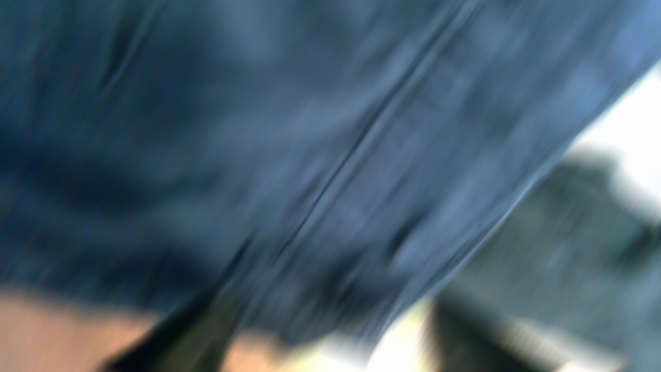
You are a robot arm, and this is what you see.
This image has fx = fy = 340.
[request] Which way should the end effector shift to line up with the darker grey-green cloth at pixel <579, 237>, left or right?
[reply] right
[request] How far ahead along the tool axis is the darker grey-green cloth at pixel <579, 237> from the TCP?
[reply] about 17 mm
